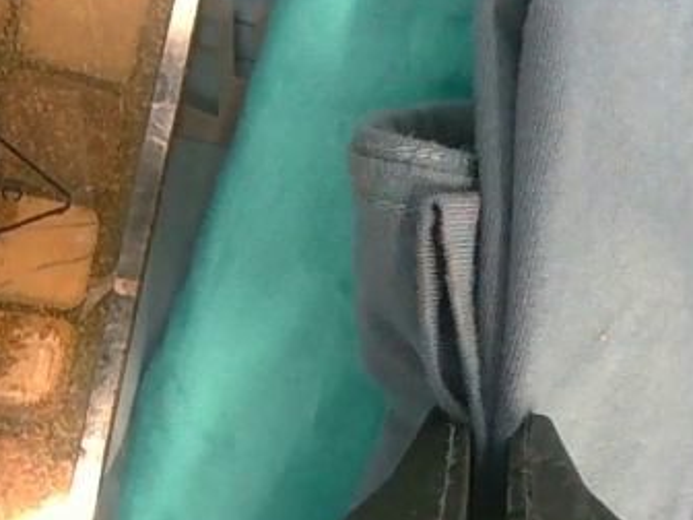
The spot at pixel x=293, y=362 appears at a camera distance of 6.9 in.
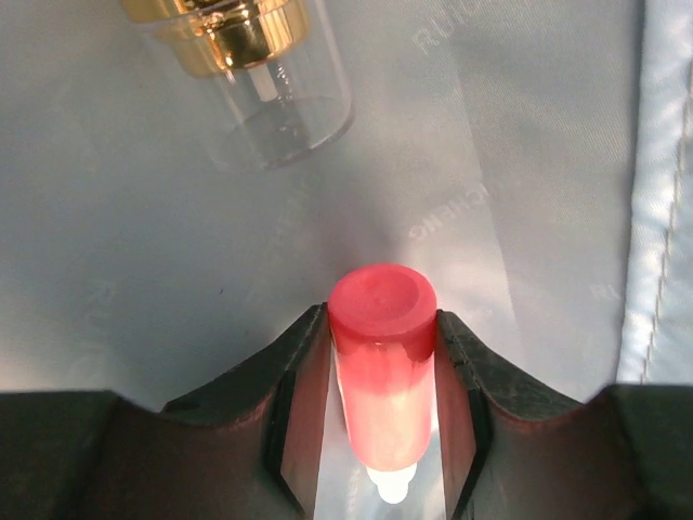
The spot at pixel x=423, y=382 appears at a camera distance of 5.6 in.
